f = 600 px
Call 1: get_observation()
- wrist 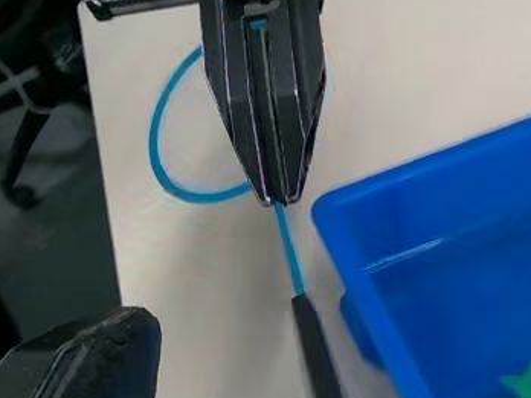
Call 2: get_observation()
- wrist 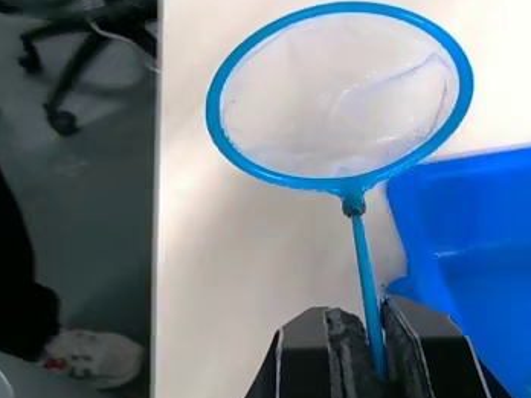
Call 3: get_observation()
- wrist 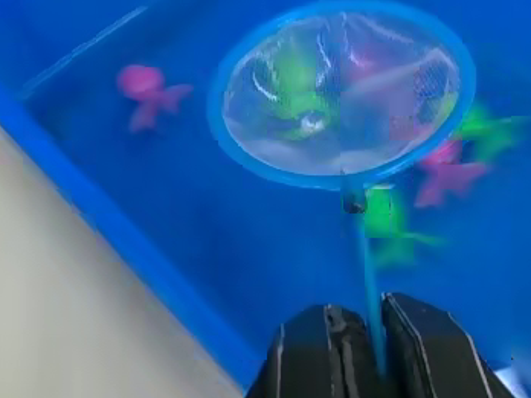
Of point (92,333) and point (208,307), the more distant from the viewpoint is point (92,333).
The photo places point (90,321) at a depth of 27.2cm.
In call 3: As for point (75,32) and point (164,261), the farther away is point (75,32).
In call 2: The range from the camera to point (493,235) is 26.4cm.
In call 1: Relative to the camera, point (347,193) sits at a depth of 25.9cm.
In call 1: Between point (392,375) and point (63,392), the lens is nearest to point (63,392).
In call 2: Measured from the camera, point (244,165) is 15.9cm away.
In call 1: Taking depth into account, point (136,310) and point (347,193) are 17.4cm apart.
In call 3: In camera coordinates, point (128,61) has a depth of 31.9cm.
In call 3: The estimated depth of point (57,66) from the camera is 29.8cm.
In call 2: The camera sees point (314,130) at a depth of 16.8cm.
